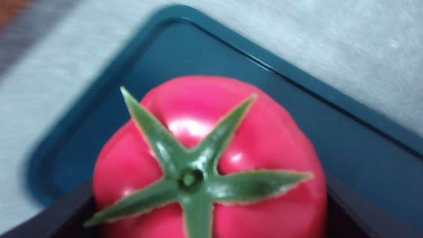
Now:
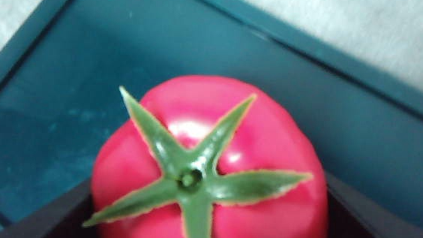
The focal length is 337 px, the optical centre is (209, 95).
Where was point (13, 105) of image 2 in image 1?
[98, 127]
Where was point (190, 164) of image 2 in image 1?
moved
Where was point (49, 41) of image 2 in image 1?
[125, 79]
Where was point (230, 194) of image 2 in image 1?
moved
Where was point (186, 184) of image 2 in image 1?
moved
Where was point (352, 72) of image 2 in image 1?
[356, 112]
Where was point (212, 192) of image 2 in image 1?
moved
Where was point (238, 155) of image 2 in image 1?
moved
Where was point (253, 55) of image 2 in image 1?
[282, 96]
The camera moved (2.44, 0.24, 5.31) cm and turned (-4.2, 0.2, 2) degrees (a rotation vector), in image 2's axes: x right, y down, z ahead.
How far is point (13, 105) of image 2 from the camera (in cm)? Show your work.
In image 1: (98, 127)
Lens distortion: small
Without the rotation = (98, 127) rotated by (4.2, -0.2, -2) degrees = (98, 106)
Disparity in x = 98 - 13 = 85 px
Pixels from centre = 98 - 209 = -111 px
Depth = (focal length × move right - pixels from centre × move ahead) / disparity = (337 × 2.44 - (-111) × 5.31) / 85 = (822.28 - (-589.41)) / 85 = 1411.69 / 85 = 16.6 cm
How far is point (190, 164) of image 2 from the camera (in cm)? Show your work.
In image 1: it moved, so can't triangulate
Estimated depth ≈ 8.6 cm
